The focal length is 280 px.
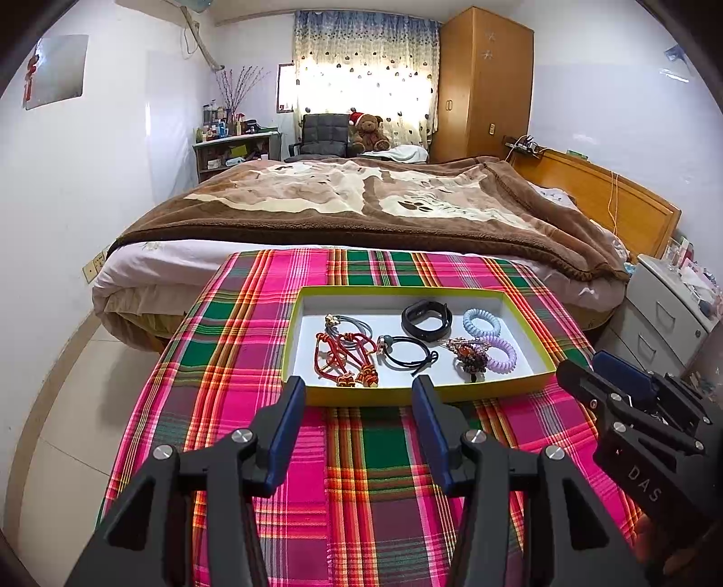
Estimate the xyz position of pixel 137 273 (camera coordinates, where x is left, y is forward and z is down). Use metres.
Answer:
(0.523, 0.507, -0.089)

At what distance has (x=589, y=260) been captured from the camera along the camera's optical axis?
0.64 meters

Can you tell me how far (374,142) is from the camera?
2.19 meters

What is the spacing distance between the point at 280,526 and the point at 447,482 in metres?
0.16

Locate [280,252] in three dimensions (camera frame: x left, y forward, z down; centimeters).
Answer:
(13.4, 46.5, -10.3)

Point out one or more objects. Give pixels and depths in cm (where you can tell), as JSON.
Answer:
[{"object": "blue coil tie", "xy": [481, 319]}, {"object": "grey hair tie", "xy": [350, 325]}, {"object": "black hair tie", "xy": [407, 357]}, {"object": "brown blanket", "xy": [362, 199], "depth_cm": 93.9}, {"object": "wardrobe", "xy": [486, 81]}, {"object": "purple coil tie", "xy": [502, 355]}]

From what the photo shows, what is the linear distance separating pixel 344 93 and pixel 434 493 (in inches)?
111.54

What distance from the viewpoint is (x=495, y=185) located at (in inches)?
53.00

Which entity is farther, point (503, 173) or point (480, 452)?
point (503, 173)

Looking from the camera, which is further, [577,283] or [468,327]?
[577,283]

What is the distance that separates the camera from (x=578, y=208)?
3.688 feet

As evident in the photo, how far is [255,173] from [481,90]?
168.7 cm

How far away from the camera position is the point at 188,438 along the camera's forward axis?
0.640 ft

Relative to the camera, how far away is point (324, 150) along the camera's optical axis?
2.13 metres

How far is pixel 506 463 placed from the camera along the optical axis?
62 millimetres

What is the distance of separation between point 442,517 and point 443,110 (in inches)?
106.73

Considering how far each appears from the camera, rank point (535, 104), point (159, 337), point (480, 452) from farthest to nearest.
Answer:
point (535, 104) > point (159, 337) > point (480, 452)

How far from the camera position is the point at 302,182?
106.1 cm
